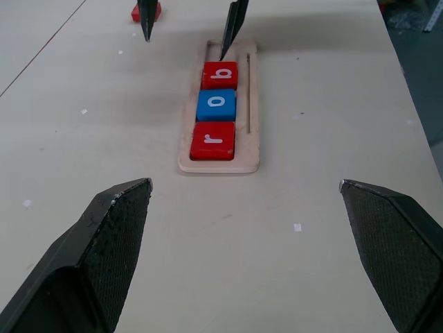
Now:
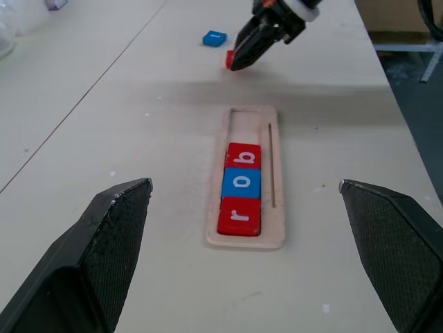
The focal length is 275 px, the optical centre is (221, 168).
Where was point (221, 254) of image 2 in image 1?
[193, 179]
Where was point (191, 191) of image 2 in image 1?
[164, 122]
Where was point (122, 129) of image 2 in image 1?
[93, 66]
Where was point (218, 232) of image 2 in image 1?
[191, 157]
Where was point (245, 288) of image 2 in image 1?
[216, 209]
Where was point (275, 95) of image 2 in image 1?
[257, 26]
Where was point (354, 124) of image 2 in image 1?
[339, 52]
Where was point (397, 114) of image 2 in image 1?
[387, 40]
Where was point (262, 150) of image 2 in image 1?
[239, 76]
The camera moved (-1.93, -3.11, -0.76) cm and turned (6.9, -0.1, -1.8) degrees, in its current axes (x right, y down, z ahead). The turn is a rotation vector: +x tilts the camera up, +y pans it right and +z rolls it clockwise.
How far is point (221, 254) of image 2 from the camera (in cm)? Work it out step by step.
In image 1: (193, 179)
Lens distortion: small
Corrected for the turn = (193, 179) rotated by (-6.9, 0.1, 1.8) degrees = (192, 212)
Disparity in y = 212 - 254 = -42 px
Pixels from centre = 212 - 168 = 44 px
Depth = (focal length * move down - pixels from centre * move ahead) / disparity = (275 * (-3.11) - 44 * (-0.76)) / (-42) = (-855.25 - (-33.44)) / (-42) = -821.81 / (-42) = 19.6 cm
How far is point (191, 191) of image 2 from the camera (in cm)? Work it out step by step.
In image 1: (164, 122)
Lens distortion: small
Corrected for the turn = (164, 122) rotated by (-6.9, 0.1, 1.8) degrees = (166, 154)
Disparity in y = 154 - 191 = -37 px
Pixels from centre = 154 - 168 = -14 px
Depth = (focal length * move down - pixels from centre * move ahead) / disparity = (275 * (-3.11) - (-14) * (-0.76)) / (-37) = (-855.25 - 10.64) / (-37) = -865.89 / (-37) = 23.4 cm
